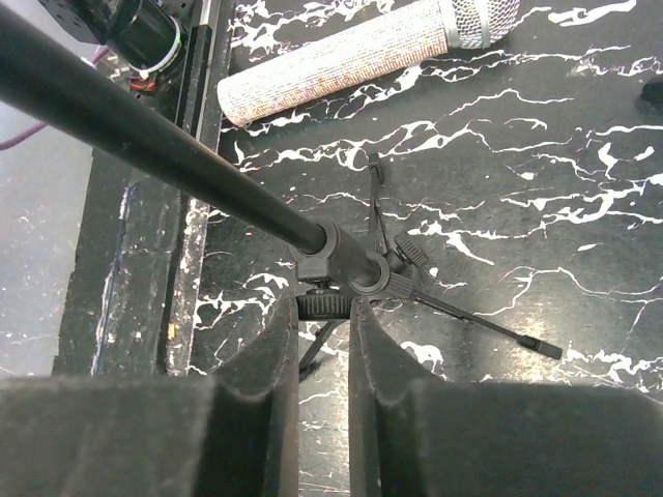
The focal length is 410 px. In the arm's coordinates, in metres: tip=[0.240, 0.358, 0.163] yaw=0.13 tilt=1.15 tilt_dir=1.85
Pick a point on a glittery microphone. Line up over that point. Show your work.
Glittery microphone: at (422, 30)
Going straight down, the gripper lands at: (328, 306)
Offset right in the image ≈ 0.035 m
Offset up in the image ≈ 0.205 m
Image right, in the arm's axes = (cos(yaw), sin(yaw)) = (cos(0.13), sin(0.13)) = (0.992, 0.130)
Image up, in the arm's axes = (-sin(yaw), cos(yaw)) = (-0.130, 0.992)
Move = offset right × image right + offset up × image up = 0.035 × (0.992, 0.130) + 0.205 × (-0.130, 0.992) = (0.008, 0.208) m
Goal = tip + move = (0.240, 0.358) + (0.008, 0.208) = (0.248, 0.566) m
Distance to move = √(0.008² + 0.208²) = 0.208 m
Lined up to begin with (within 0.02 m)? 0.208 ≥ 0.02, so no
